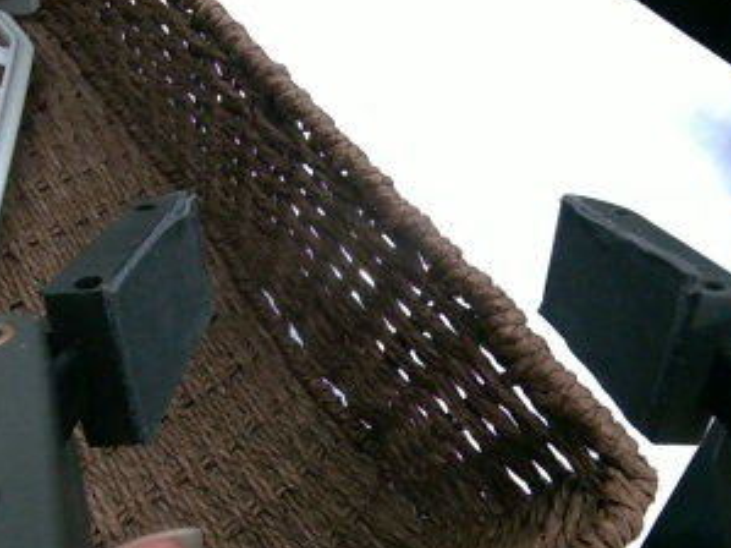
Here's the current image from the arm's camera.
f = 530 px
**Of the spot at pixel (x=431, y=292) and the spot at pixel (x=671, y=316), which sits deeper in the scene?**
The spot at pixel (x=431, y=292)

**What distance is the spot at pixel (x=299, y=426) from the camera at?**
22.0 cm

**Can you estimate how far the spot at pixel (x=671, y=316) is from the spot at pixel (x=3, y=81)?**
30.5 cm

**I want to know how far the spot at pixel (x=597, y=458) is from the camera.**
12.5 cm

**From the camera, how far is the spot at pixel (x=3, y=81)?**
25.8 cm

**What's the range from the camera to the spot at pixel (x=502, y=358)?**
13.6 cm

